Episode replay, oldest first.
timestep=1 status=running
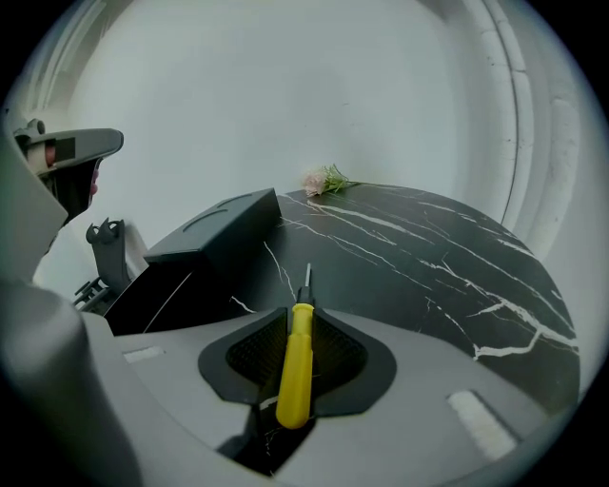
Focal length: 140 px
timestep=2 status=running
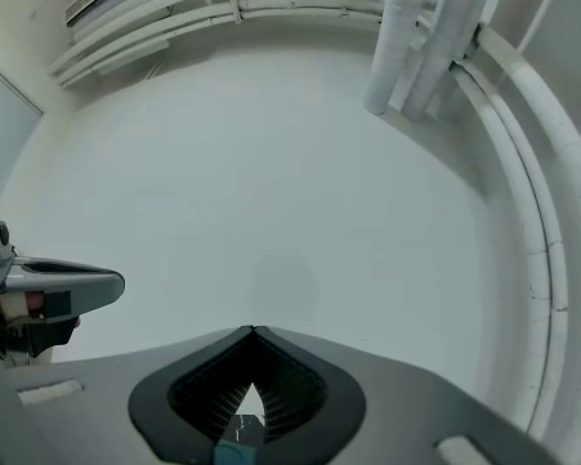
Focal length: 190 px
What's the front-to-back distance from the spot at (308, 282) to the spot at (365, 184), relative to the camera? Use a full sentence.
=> The spot at (365, 184) sits deeper in the scene than the spot at (308, 282), by 10.5 cm.
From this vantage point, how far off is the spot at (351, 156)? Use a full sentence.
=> In camera coordinates, the spot at (351, 156) has a depth of 75.1 cm.
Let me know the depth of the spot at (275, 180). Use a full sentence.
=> The depth of the spot at (275, 180) is 71.5 cm.
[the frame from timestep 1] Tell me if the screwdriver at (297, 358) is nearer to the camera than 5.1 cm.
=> No
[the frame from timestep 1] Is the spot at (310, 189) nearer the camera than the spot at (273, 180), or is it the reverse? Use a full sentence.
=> Comparing the spot at (310, 189) and the spot at (273, 180), the smaller distance from the camera belongs to the spot at (310, 189).
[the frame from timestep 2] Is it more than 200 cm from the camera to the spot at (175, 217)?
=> No
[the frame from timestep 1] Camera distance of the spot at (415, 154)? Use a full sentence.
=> The spot at (415, 154) lies at roughly 43.2 cm from the camera.
